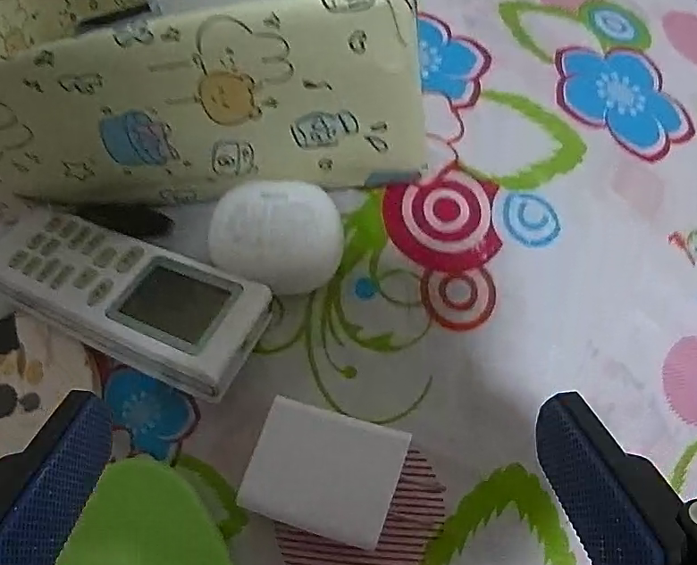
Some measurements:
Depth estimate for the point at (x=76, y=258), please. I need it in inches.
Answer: 7.7 in
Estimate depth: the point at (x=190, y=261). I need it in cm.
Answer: 20.1 cm
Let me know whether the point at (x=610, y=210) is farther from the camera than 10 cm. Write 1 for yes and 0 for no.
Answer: 1
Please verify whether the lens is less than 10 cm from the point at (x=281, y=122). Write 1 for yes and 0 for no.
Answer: 0
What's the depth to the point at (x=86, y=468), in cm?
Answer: 9.4 cm
